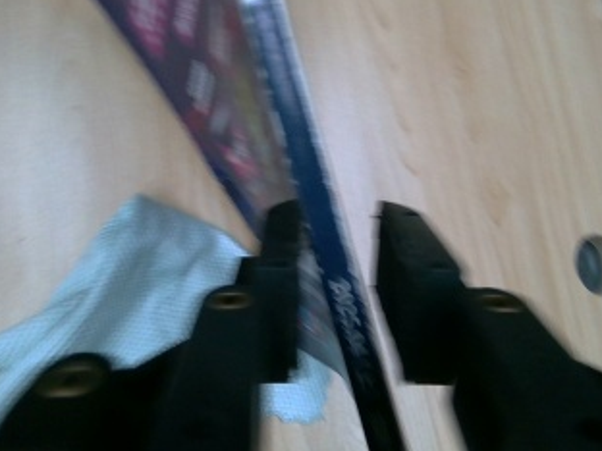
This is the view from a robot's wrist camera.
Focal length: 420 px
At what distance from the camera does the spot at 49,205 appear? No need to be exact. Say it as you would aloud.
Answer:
Ten inches
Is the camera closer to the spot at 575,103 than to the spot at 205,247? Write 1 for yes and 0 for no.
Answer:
0
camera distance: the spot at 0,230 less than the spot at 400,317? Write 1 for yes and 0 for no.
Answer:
0
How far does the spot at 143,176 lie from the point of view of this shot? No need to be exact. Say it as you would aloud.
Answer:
Ten inches
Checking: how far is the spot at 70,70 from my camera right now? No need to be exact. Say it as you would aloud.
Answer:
Ten inches
